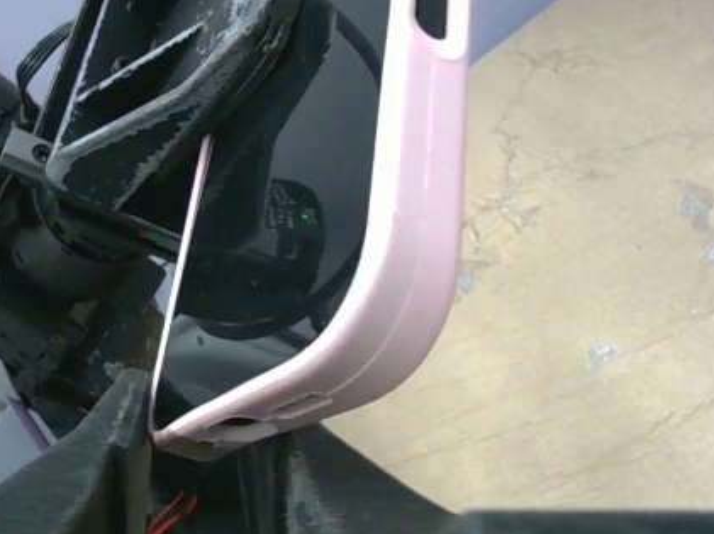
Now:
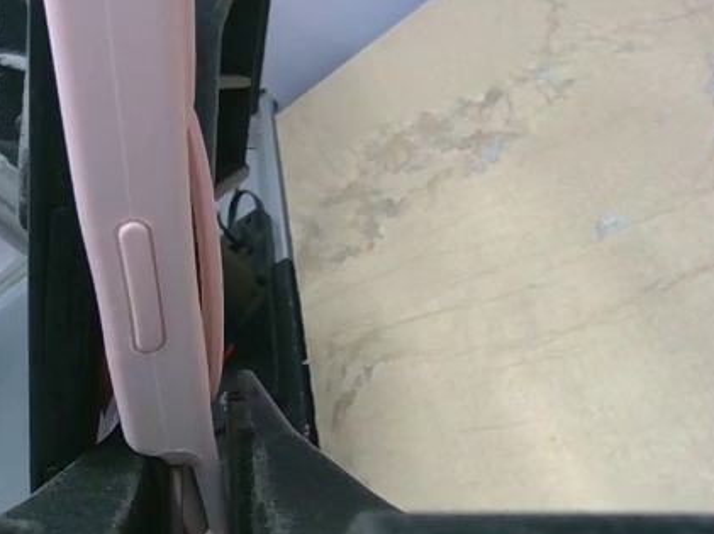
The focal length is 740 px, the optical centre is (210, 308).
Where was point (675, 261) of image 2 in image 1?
[686, 392]
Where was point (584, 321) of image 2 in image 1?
[594, 461]
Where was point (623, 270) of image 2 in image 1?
[628, 403]
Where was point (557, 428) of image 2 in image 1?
out of view
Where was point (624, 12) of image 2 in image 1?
[581, 142]
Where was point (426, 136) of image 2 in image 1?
hidden
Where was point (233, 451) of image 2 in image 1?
on the gripper
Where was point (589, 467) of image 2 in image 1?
out of view
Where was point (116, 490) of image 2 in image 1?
on the gripper
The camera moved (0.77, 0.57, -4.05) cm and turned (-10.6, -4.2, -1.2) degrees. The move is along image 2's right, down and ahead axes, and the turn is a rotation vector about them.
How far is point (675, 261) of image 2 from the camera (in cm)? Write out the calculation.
Same point in image 1: (686, 392)
Lens distortion: small
With the camera's turn undone = (686, 392) rotated by (10.6, 4.2, 1.2) degrees = (763, 266)
Parallax in x = 763 - 675 = 88 px
Pixels from centre = 763 - 210 = 553 px
Depth = (focal length * move right - pixels from centre * move ahead) / parallax = (740 * 0.77 - 553 * (-4.05)) / 88 = (569.8 - (-2239.65)) / 88 = 2809.45 / 88 = 31.9 cm
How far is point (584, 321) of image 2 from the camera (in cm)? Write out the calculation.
Same point in image 1: (594, 461)
Lens distortion: small
With the camera's turn undone = (594, 461) rotated by (10.6, 4.2, 1.2) degrees = (654, 334)
Parallax in x = 654 - 584 = 70 px
Pixels from centre = 654 - 210 = 444 px
Depth = (focal length * move right - pixels from centre * move ahead) / parallax = (740 * 0.77 - 444 * (-4.05)) / 70 = (569.8 - (-1798.2)) / 70 = 2368 / 70 = 33.8 cm
